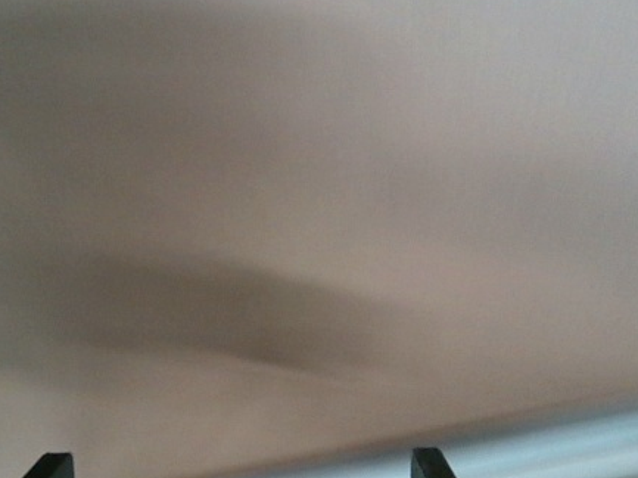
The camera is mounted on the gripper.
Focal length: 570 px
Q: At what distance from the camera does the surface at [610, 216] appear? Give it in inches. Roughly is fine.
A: 7 inches
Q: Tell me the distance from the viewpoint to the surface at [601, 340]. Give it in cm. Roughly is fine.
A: 21 centimeters
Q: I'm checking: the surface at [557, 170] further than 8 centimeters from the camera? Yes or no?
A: yes
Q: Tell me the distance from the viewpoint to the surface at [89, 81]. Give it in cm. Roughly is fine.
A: 16 centimeters
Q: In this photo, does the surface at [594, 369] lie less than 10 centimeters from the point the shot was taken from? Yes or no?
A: no
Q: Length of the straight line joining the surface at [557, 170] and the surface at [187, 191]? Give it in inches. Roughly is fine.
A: 4 inches
